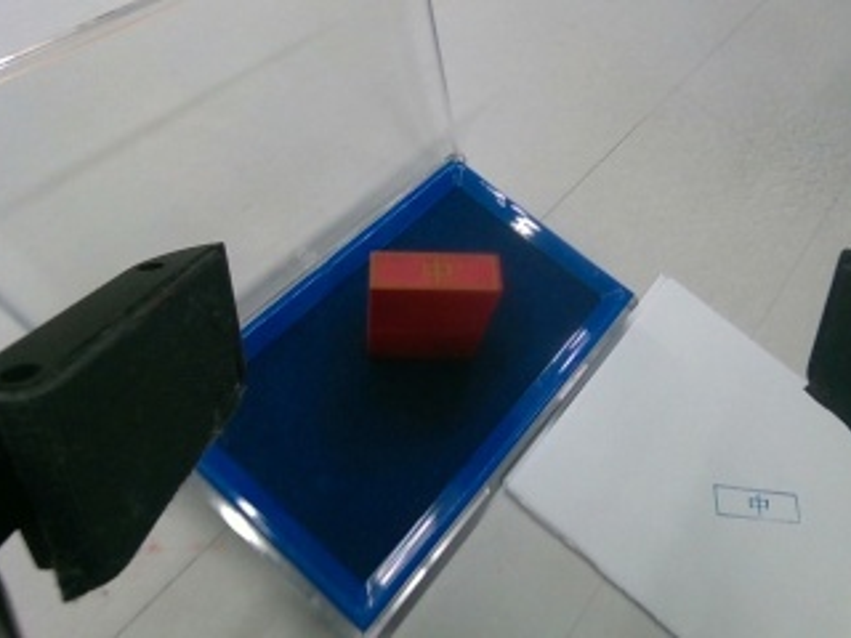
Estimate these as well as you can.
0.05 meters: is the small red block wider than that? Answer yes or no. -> No
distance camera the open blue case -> It's 0.159 meters away.
